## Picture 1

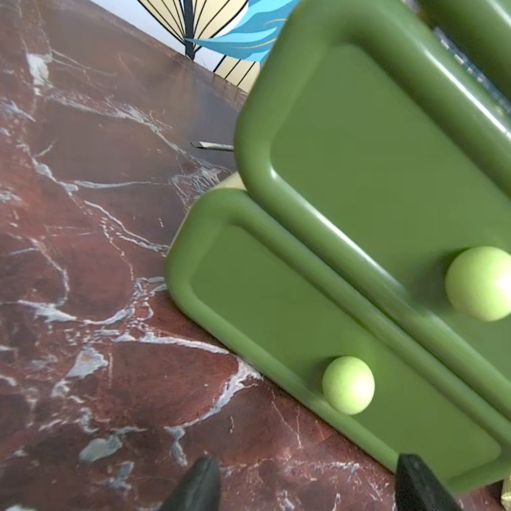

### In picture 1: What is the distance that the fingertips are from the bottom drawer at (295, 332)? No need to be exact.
Around 7 cm.

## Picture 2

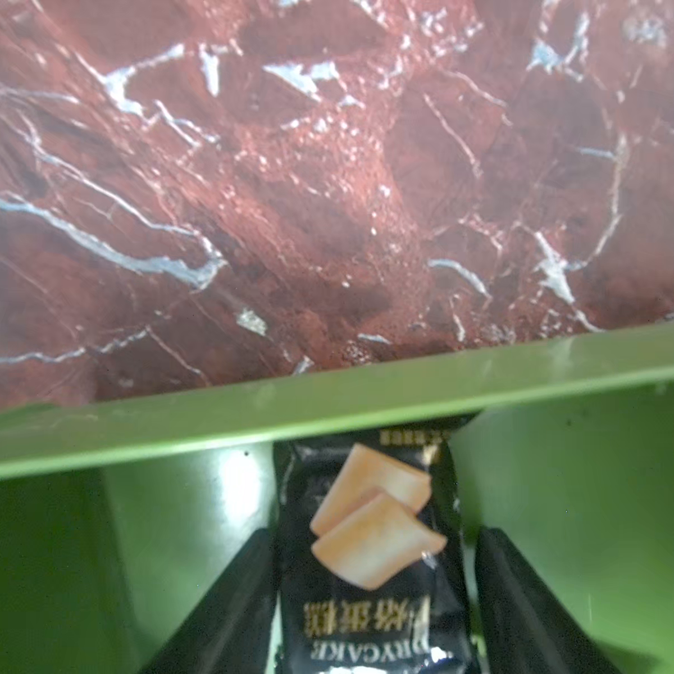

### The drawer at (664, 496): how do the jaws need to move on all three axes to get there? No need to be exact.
Right by 8 cm, up by 0 cm, forward by 1 cm.

